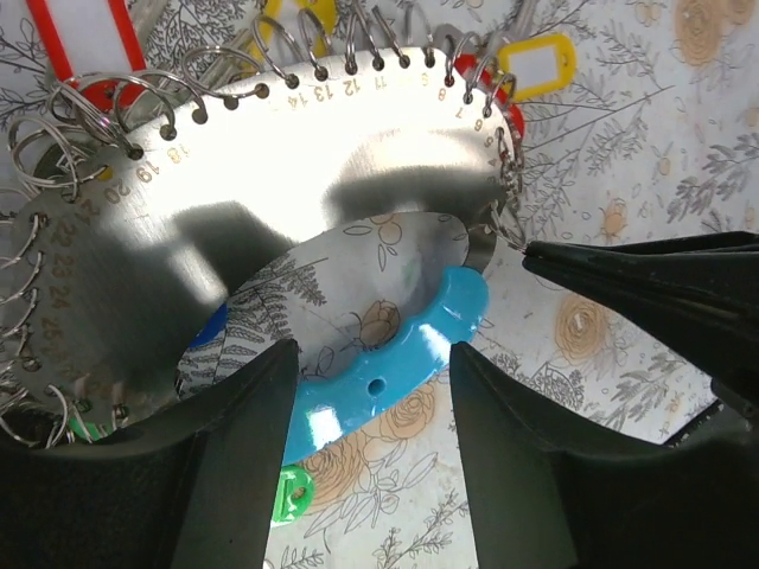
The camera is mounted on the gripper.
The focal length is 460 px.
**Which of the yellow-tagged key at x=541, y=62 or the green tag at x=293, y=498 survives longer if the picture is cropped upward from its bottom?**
The yellow-tagged key

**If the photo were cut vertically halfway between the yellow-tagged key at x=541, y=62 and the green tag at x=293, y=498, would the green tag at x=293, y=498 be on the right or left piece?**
Left

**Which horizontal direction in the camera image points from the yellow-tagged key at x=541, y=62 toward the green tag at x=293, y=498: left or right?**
Left

